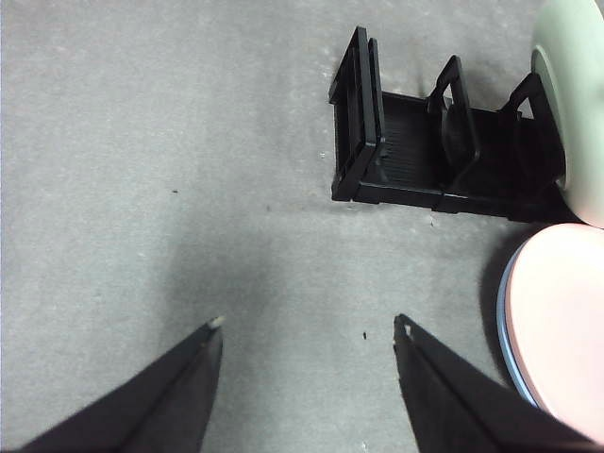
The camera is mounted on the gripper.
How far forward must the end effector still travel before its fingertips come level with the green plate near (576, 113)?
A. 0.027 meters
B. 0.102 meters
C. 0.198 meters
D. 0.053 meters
C.
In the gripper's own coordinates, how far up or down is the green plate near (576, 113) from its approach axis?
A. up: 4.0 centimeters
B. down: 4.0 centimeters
A.
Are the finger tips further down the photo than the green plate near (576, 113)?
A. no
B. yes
B.
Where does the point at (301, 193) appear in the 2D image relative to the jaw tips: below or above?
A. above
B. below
A.
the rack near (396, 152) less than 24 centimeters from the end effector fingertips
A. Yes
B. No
B.
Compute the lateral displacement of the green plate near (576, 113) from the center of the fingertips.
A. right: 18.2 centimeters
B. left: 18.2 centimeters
A.
